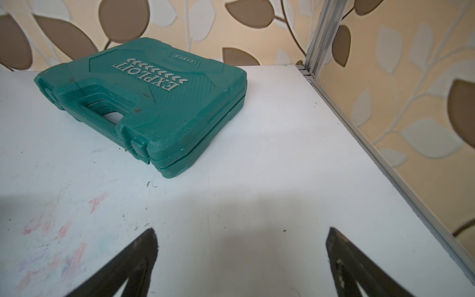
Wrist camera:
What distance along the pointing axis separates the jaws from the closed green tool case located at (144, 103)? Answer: Roughly 133 mm
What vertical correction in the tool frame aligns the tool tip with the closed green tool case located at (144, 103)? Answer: Up: 43 mm
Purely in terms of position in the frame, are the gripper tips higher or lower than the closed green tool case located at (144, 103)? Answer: Lower
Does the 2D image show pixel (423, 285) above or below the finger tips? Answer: Below
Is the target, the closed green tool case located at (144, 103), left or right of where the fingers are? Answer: Left
